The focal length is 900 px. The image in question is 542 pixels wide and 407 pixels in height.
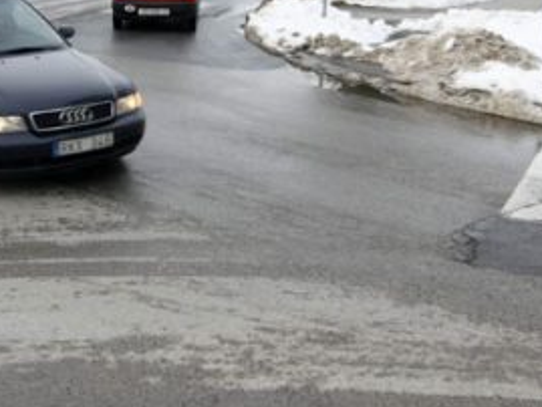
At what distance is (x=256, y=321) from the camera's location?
17.0 feet

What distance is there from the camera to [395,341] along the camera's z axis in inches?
201

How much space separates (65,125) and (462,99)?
6.33 metres

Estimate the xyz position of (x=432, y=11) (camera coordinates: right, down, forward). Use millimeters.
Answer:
(3629, -4406, 20911)

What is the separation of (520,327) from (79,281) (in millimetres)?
2591

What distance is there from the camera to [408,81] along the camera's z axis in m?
12.7

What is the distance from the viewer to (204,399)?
14.3 feet

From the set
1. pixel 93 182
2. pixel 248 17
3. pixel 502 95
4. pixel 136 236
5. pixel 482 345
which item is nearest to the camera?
pixel 482 345

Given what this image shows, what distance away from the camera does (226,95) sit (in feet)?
37.9

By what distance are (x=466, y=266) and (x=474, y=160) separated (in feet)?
9.91

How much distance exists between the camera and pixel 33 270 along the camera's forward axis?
222 inches

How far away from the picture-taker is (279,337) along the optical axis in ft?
16.5

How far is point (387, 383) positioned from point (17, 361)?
1.86 metres

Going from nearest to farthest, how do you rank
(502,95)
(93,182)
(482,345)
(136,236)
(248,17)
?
(482,345), (136,236), (93,182), (502,95), (248,17)

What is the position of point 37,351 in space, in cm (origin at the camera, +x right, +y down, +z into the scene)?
(-122, 78, 466)

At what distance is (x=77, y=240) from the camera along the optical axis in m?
6.17

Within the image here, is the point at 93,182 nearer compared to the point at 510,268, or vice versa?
the point at 510,268

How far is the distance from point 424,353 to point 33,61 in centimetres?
431

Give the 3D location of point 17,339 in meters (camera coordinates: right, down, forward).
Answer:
(-1.36, 0.73, 4.76)

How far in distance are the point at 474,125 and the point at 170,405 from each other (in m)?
7.15

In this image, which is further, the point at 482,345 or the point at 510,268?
the point at 510,268

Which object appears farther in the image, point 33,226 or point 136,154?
point 136,154

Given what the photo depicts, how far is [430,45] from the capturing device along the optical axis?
13.9m
